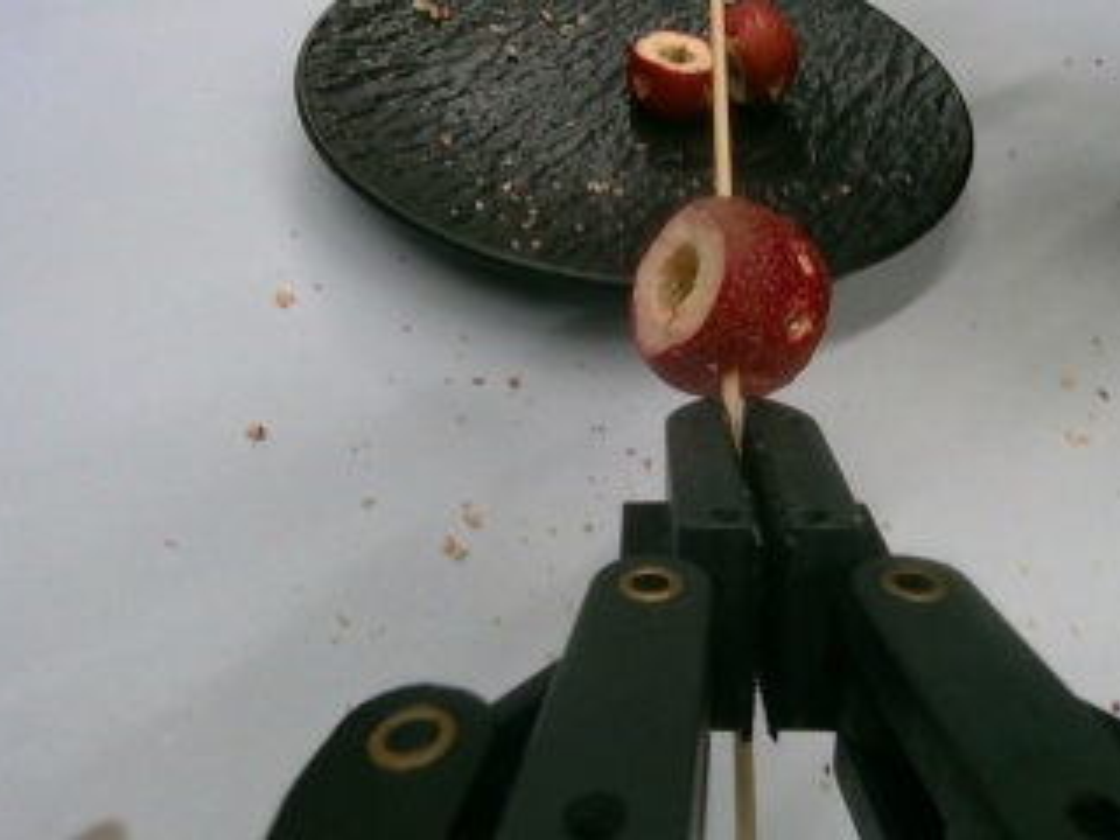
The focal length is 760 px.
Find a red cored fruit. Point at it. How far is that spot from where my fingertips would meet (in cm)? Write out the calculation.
Where the fingertips would meet: at (719, 470), depth ≈ 11.4 cm
Red cored fruit: at (733, 274), depth ≈ 8.8 cm
Ahead = object depth - fingertip depth = 8.8 - 11.4 = -2.6 cm
Right of the fingertips ≈ -0.1 cm
Down from the fingertips ≈ -2.4 cm
Total distance = √(ahead² + right² + down²) = √((-2.6)² + (-0.1)² + (-2.4)²) = 3.5 cm
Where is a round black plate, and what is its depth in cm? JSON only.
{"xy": [477, 124], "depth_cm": 22.9}
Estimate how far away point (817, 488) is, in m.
0.082
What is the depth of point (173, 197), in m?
0.213
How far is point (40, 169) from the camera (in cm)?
21.4
